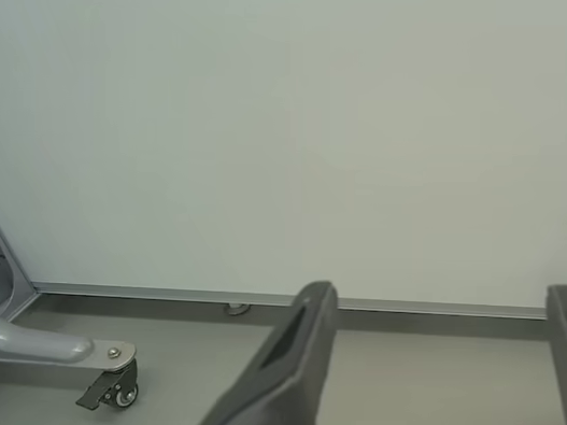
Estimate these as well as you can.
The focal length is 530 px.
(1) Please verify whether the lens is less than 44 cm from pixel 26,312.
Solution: No
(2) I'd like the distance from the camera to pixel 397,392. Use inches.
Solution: Approximately 25.3 in.
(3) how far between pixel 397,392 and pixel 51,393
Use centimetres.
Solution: Looks like 46.4 cm.
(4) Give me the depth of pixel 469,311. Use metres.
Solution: Looks like 0.649 m.
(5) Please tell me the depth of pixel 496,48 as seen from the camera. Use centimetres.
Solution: Depth: 48.0 cm.
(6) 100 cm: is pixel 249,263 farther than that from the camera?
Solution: No
